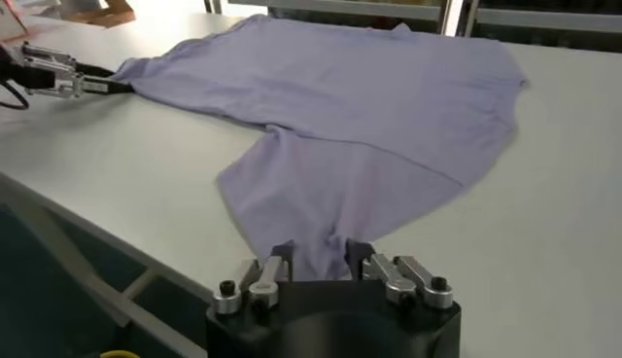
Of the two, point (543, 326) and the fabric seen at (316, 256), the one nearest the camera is point (543, 326).
